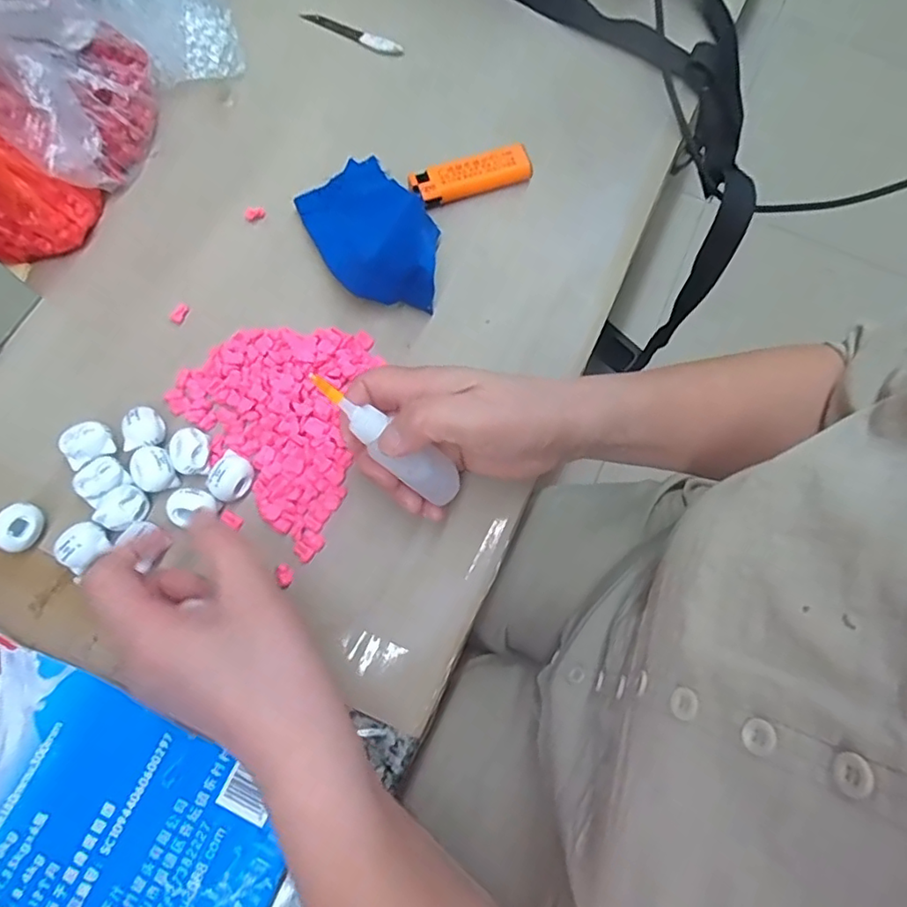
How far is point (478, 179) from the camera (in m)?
0.382
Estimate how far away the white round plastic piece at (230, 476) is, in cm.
32.6
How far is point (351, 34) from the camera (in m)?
0.431
